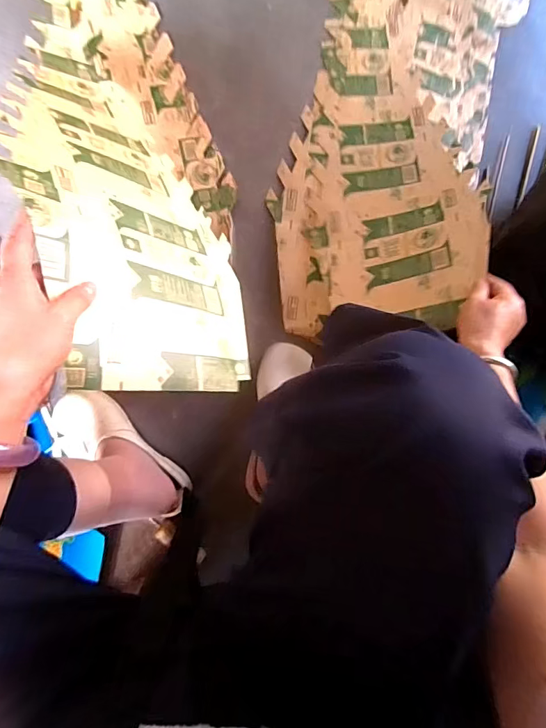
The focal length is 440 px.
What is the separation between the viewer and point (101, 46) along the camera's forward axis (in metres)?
0.659

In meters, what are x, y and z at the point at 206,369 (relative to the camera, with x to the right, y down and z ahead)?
(-0.065, 0.004, 0.444)

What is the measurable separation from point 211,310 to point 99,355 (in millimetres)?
147

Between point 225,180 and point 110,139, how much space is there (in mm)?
186

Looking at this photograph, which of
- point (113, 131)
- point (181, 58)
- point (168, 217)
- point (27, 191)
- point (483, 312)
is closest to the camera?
point (27, 191)

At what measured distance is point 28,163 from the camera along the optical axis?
0.403 metres

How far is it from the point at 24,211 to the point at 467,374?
1.163 ft

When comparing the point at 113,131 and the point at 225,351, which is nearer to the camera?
the point at 225,351

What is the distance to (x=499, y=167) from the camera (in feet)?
2.351

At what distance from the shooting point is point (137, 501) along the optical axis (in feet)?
1.910

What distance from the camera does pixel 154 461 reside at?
64.5cm

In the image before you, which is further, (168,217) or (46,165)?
(168,217)

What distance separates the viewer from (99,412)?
0.640 meters

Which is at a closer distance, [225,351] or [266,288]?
[225,351]

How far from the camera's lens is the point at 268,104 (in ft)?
2.292

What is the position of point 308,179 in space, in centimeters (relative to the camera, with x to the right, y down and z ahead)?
(5.8, -29.8, 68.8)

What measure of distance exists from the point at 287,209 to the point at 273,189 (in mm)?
43

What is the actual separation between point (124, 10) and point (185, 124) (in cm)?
20.1

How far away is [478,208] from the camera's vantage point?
57.4 cm

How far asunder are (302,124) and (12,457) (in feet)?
2.067

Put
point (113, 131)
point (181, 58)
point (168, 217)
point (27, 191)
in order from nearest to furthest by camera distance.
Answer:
point (27, 191) < point (168, 217) < point (113, 131) < point (181, 58)

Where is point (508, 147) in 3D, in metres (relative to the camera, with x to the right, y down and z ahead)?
(0.412, -0.379, 0.719)

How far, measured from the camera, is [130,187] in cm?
49.4
